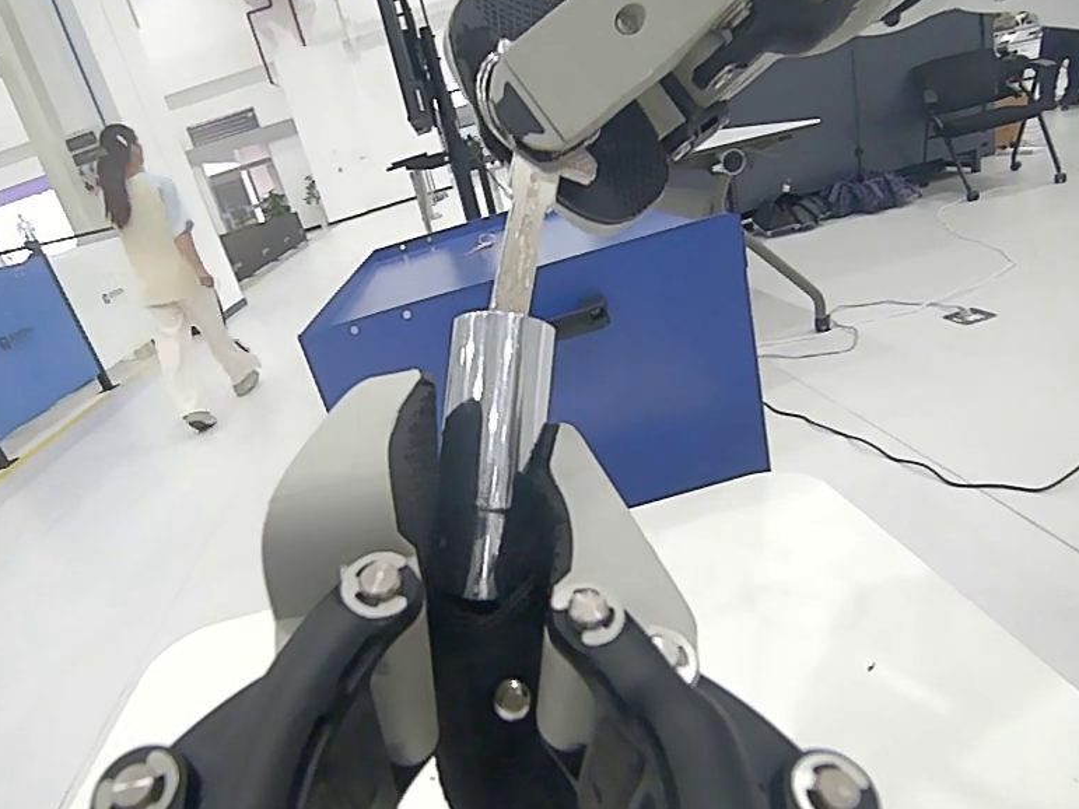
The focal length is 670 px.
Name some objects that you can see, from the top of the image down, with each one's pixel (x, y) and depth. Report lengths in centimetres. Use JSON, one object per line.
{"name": "black office chair", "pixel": [967, 94], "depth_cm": 359.2}
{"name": "blue and white barrier panel", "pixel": [97, 277], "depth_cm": 517.3}
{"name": "blue cabinet", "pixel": [662, 382], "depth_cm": 61.8}

